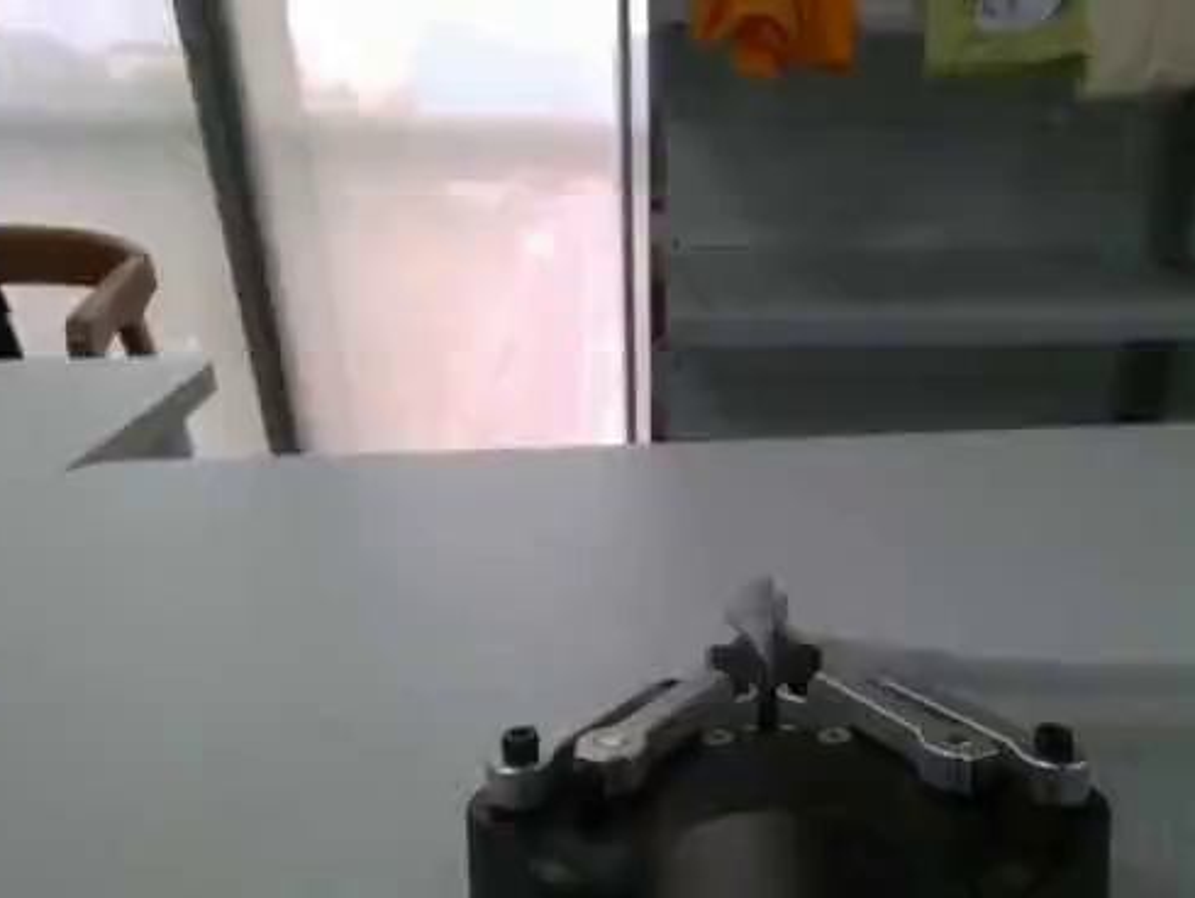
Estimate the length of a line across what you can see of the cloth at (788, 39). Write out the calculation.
Actual size ≈ 17.5 cm
Edge pixels: (696, 39), (854, 39)
Apparent size = 854 - 696 = 158 px
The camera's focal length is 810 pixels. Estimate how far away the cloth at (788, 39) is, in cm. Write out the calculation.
Depth = focal length * actual size / apparent size = 810 * 17.5 / 158 = 89.7 cm
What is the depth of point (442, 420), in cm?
162.5
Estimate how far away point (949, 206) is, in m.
1.368
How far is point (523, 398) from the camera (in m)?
1.611
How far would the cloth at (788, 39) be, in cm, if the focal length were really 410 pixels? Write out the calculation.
Depth = focal length * actual size / apparent size = 410 * 17.5 / 158 = 45.4 cm
